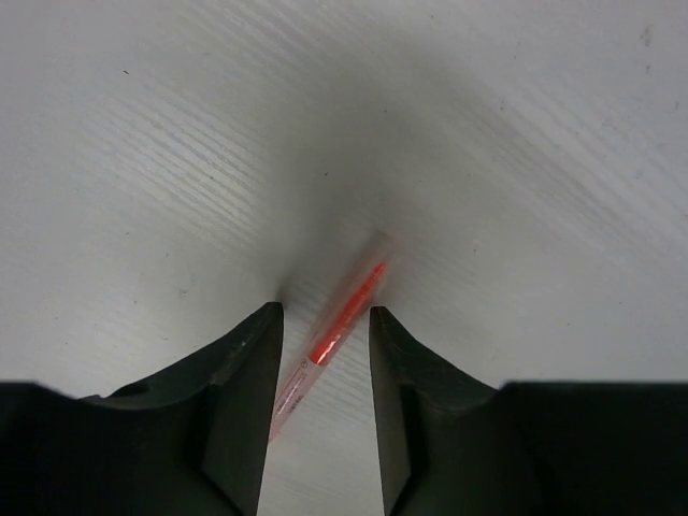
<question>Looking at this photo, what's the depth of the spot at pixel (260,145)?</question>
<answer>about 12.3 centimetres</answer>
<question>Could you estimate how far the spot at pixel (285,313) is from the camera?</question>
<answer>about 15.4 centimetres</answer>
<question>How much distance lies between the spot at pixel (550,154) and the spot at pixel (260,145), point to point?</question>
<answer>about 8.6 centimetres</answer>
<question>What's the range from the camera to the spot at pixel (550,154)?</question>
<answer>about 12.3 centimetres</answer>
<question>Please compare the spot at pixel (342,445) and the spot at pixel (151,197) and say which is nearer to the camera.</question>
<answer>the spot at pixel (151,197)</answer>
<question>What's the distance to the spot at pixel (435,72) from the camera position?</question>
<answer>about 11.3 centimetres</answer>
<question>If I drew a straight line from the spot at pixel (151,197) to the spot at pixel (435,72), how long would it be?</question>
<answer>about 9.3 centimetres</answer>
